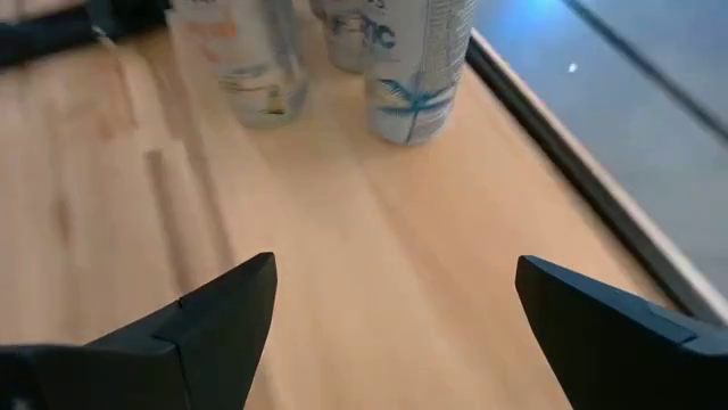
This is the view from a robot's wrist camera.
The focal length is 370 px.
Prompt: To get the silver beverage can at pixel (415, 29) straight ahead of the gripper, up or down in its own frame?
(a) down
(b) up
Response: b

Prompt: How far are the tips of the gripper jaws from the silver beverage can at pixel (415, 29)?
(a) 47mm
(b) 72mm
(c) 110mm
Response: c

